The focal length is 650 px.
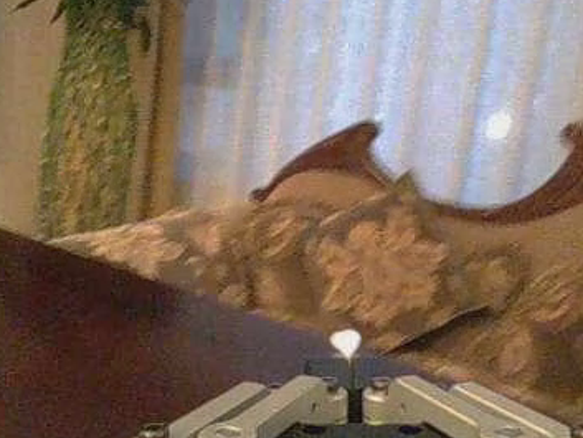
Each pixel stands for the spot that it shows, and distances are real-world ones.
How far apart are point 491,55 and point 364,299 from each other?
124.6cm

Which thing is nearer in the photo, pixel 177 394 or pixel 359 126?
pixel 177 394

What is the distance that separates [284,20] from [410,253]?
4.930 feet

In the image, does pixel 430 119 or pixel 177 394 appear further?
pixel 430 119

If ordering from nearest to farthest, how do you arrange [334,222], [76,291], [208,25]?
[76,291]
[334,222]
[208,25]

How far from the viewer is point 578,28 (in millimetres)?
2100

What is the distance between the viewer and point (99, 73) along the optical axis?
2.12m

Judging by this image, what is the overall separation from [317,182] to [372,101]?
0.75m

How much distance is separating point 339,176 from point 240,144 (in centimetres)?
102.3

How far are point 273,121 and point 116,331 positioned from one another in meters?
2.25

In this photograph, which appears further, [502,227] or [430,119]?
[430,119]

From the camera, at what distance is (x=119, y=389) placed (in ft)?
1.43

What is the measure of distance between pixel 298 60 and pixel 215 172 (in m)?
0.62

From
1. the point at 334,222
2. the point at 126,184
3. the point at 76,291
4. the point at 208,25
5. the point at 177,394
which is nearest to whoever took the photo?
the point at 177,394

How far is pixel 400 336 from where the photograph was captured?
1391mm

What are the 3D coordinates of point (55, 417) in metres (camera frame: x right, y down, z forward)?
(-0.143, 0.120, 0.394)

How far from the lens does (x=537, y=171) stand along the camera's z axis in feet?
7.30

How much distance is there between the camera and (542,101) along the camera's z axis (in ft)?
7.20

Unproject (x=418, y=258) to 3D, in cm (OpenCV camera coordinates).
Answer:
(28.6, 8.8, 143.8)

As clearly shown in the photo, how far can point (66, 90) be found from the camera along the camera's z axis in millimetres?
2138

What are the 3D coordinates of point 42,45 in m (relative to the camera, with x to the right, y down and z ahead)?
(-1.106, -0.772, 2.900)

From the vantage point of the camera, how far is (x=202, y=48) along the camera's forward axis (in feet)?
9.19

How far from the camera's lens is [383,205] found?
153.1cm
